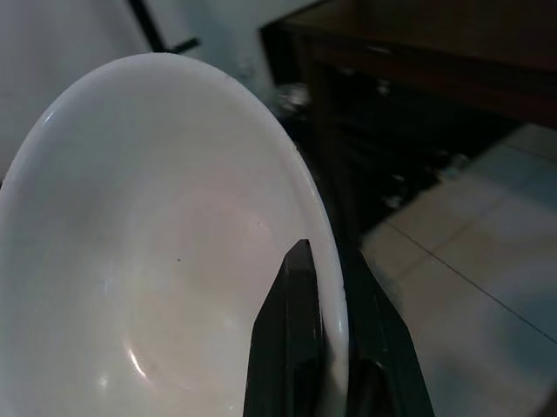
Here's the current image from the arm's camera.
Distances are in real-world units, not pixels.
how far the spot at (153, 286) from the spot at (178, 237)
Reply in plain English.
It's about 0.023 m.
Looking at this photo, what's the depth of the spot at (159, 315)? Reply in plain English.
Close to 0.136 m.
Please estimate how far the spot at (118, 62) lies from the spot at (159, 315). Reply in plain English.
I get 0.091 m.
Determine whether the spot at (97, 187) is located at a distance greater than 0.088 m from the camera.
Yes.
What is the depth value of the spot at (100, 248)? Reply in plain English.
Somewhere near 0.142 m.
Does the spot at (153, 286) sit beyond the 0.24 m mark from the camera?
No.
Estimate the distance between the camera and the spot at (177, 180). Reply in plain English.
0.132 m or so.
